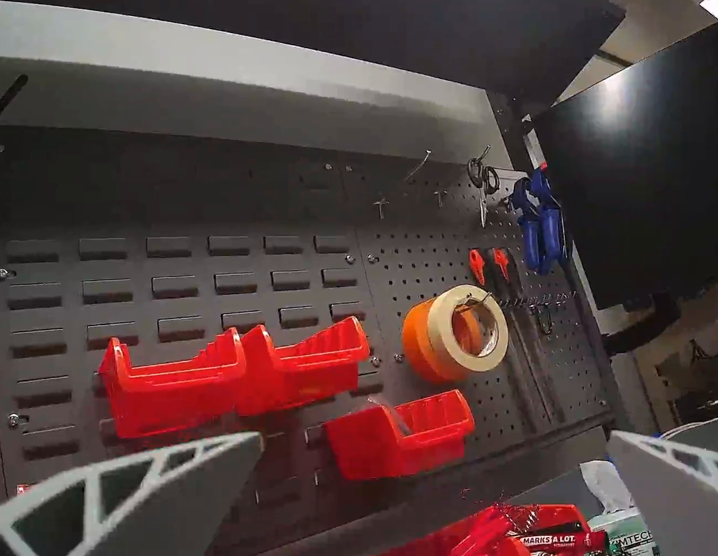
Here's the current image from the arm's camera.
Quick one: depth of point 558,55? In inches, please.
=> Its depth is about 38.8 inches.
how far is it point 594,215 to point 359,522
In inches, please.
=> They're about 22.9 inches apart.
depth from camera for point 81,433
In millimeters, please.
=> It's 536 millimeters away.
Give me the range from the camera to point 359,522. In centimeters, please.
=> The depth is 63.8 centimeters.
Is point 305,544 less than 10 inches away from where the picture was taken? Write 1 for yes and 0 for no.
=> 0
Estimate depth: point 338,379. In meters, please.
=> Close to 0.533 meters.
